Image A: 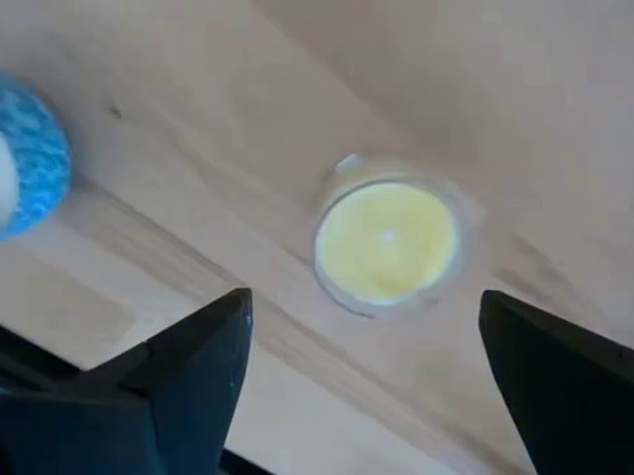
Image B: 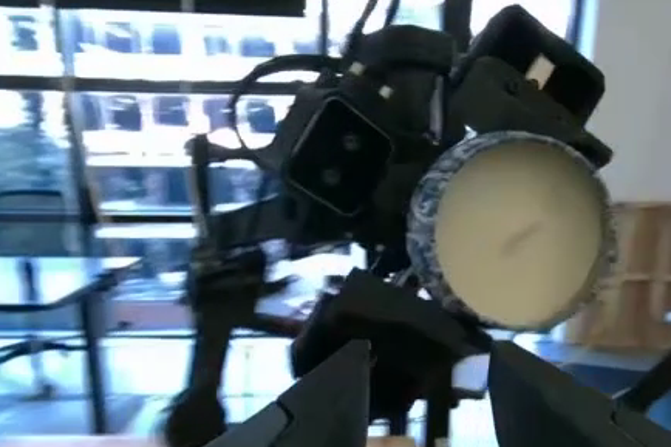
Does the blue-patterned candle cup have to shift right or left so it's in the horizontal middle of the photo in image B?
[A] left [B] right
A
